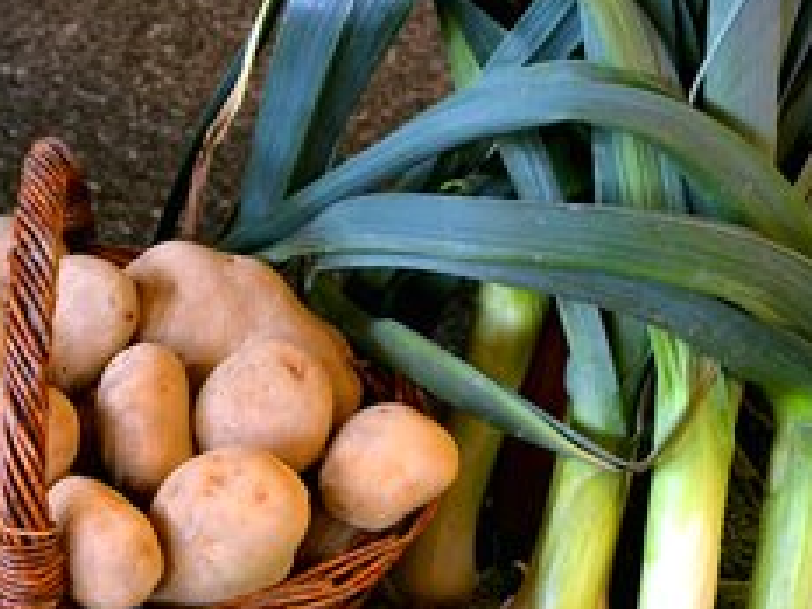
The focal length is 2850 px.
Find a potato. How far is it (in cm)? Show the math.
Position in the image: (232, 313)
Edges: (127, 267), (362, 383)
Span in the image = sqrt((362 - 127)^2 + (383 - 267)^2) = 262 px
Real span ≈ 11.7 cm
Distance = focal length * real span / span in the image = 2850 * 11.7 / 262 = 127.3 cm
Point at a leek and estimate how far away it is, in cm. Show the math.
Position in the image: (477, 449)
Edges: (435, 603), (516, 292)
Span in the image = sqrt((516 - 435)^2 + (603 - 292)^2) = 321 px
Real span ≈ 15.6 cm
Distance = focal length * real span / span in the image = 2850 * 15.6 / 321 = 138.5 cm
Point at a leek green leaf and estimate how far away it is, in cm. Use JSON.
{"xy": [617, 271], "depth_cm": 122.0}
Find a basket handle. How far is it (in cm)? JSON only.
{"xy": [29, 404], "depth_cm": 113.3}
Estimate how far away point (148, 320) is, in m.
1.277
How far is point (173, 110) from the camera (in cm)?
179.6
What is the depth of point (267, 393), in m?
1.224
